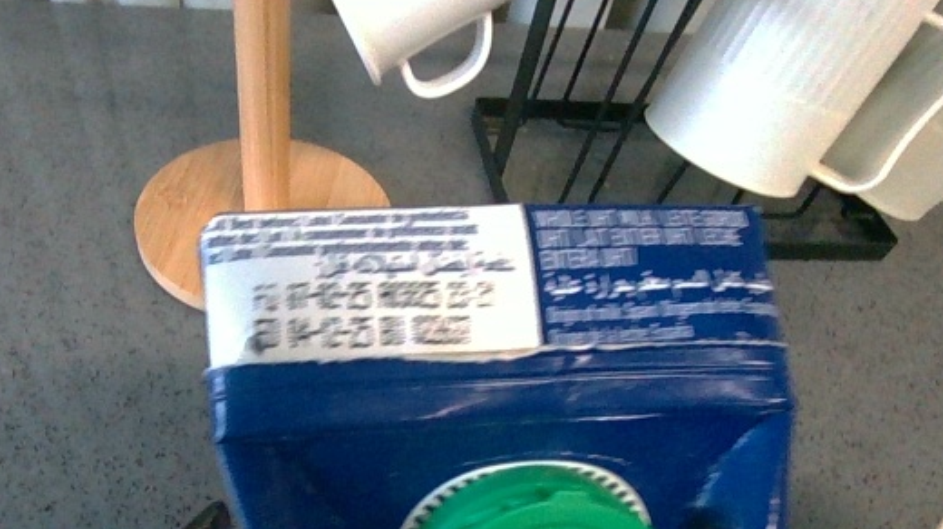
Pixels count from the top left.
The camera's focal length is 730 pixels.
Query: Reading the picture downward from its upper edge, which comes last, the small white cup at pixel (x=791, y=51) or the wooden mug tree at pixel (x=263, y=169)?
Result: the wooden mug tree
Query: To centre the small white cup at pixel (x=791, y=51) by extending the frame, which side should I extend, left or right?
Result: right
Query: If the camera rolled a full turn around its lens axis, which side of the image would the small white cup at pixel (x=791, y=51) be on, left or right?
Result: right
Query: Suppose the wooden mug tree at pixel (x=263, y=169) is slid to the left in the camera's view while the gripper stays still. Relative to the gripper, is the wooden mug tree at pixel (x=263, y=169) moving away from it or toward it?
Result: away from it
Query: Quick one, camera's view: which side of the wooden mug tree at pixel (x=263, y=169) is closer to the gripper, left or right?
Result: right
